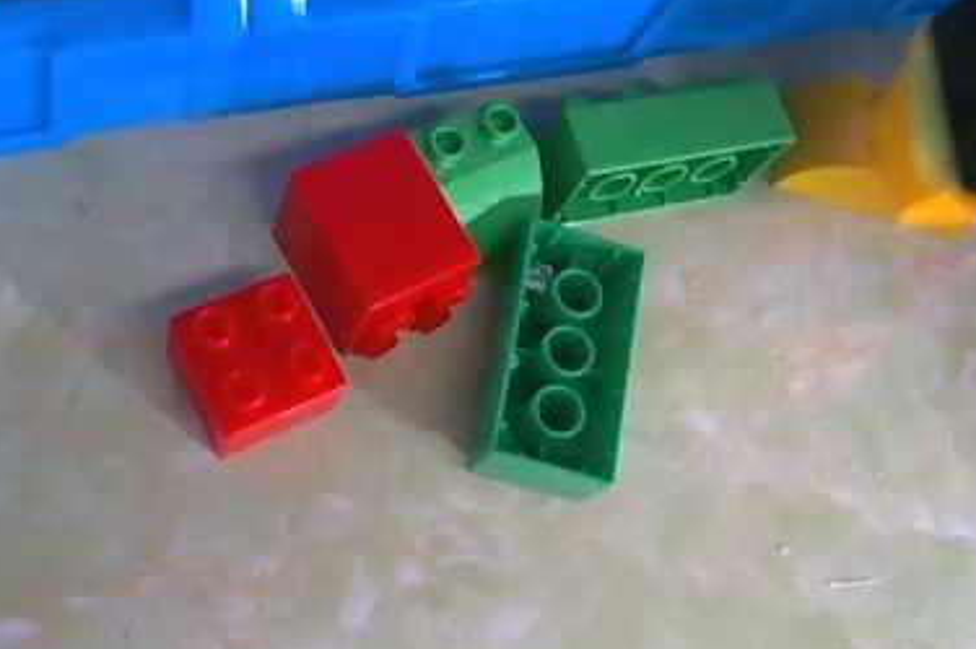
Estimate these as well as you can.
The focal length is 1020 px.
Suppose the robot is aiming for the green lego @ <556, 390> but is positioned above the red lego @ <385, 260> by mistake. To fix this, should it move right or left? Answer: Right.
Seen from the camera, does reaching the green lego @ <556, 390> from its right put the hand between the red lego @ <385, 260> and the green lego @ <556, 390>? Answer: No.
